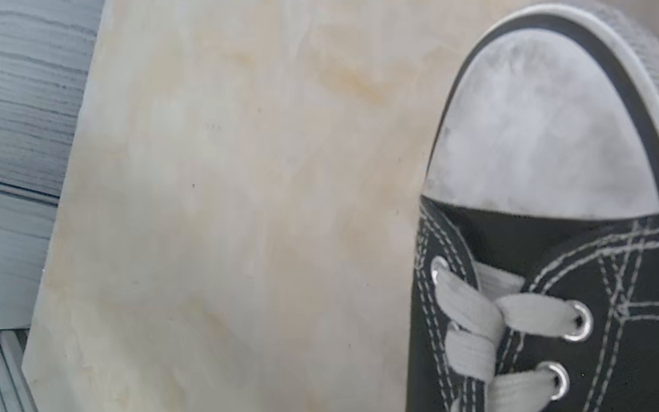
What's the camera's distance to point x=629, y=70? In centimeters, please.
~10.6 cm.
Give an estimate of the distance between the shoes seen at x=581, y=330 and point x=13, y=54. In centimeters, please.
~53.7 cm.
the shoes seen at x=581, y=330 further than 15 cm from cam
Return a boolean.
False
